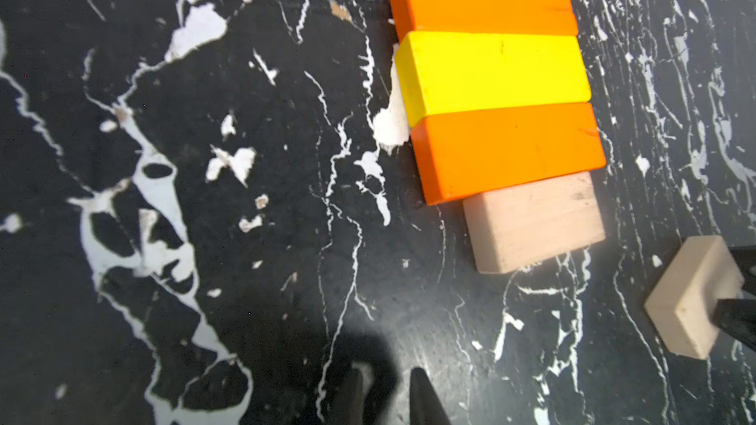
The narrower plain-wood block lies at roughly 114 millimetres from the camera.
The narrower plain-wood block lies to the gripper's right.
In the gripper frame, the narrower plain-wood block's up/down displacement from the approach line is 34 millimetres up.
